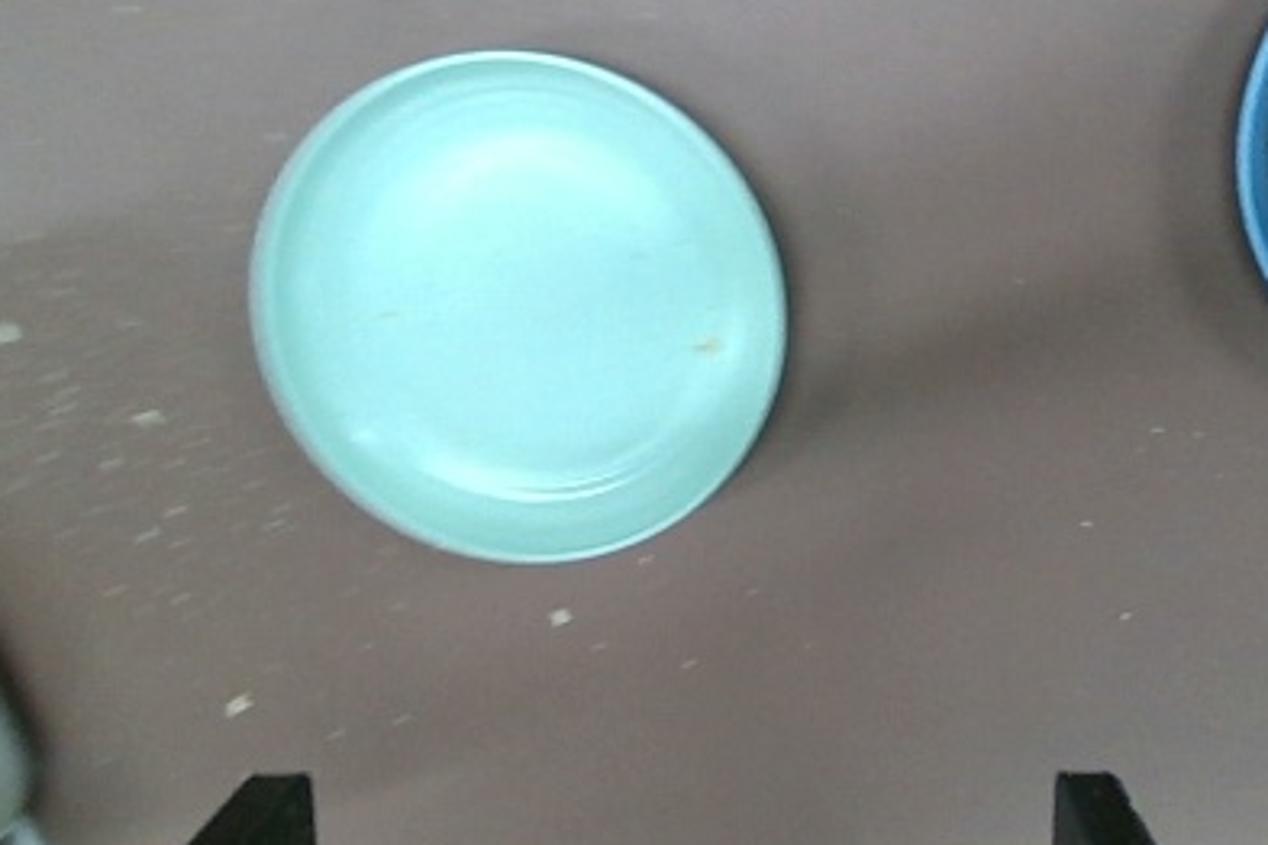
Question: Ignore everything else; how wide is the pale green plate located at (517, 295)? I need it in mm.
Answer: 200 millimeters.

